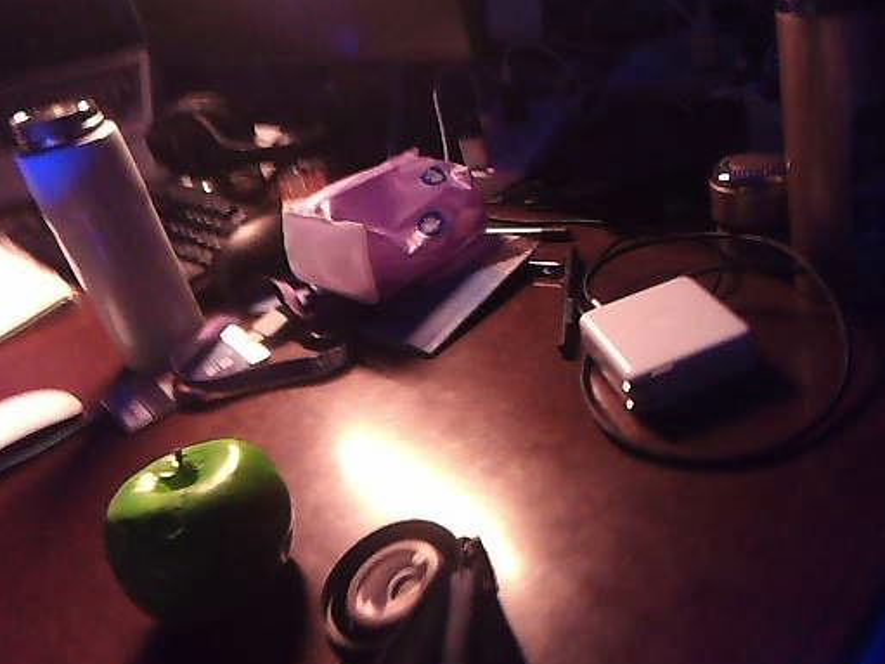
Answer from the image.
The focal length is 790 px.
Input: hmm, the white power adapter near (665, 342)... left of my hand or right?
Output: Right
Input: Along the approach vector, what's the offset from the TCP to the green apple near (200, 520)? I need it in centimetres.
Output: Around 16.9 centimetres
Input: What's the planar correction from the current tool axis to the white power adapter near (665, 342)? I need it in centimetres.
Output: Right: 7.7 centimetres, down: 18.6 centimetres
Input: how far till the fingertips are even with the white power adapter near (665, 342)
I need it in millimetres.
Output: Around 299 millimetres
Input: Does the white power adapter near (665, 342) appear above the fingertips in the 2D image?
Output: Yes
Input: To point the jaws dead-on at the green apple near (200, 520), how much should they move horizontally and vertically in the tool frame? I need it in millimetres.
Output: Left: 139 millimetres, down: 188 millimetres
